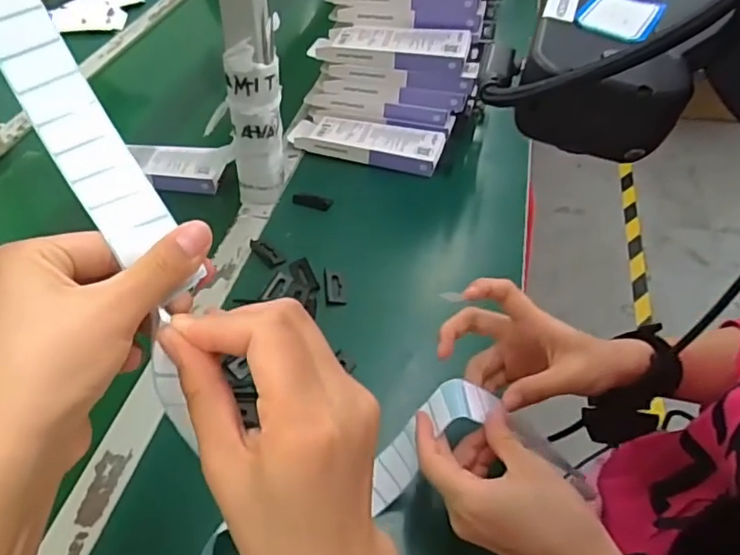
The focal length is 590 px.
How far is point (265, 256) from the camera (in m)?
0.68
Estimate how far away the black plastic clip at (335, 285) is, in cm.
63.5
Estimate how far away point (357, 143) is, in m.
0.81
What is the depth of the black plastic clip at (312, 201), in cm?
75.1
